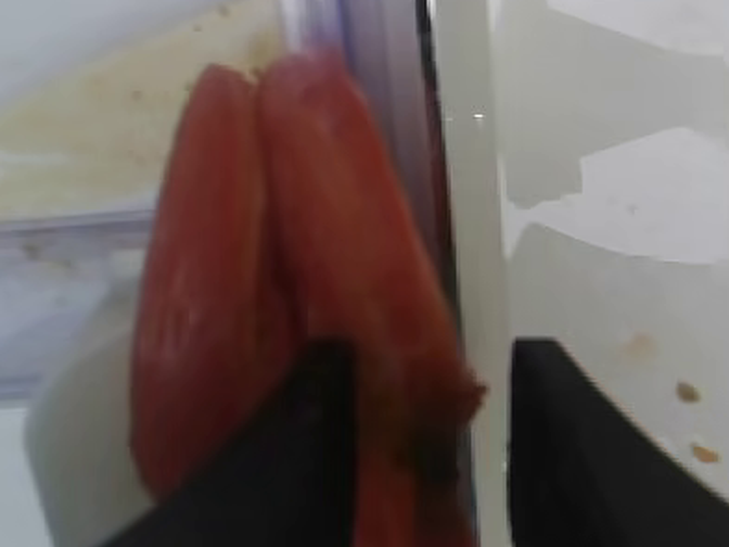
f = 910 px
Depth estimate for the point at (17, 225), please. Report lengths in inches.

6.4 inches

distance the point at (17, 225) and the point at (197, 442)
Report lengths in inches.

2.8 inches

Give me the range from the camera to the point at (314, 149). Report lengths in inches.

4.4 inches

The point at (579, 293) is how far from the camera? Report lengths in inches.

6.3 inches

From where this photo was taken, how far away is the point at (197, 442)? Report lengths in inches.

4.4 inches

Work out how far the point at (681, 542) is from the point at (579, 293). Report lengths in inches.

3.6 inches

